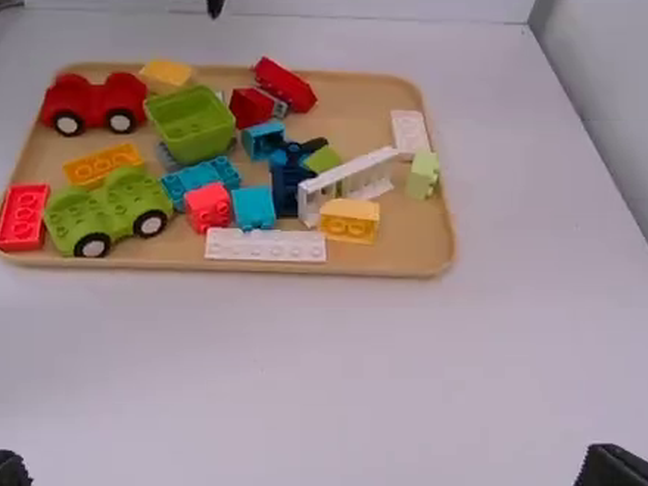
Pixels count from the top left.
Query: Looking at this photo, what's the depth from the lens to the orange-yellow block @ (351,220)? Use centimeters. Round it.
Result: 47 centimeters
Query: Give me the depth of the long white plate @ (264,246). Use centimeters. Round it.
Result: 46 centimeters
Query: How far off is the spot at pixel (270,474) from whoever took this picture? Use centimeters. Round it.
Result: 36 centimeters
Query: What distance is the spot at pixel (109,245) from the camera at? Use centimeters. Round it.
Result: 45 centimeters
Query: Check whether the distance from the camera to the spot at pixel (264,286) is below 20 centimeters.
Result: no
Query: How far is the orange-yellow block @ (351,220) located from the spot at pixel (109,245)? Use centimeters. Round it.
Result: 19 centimeters
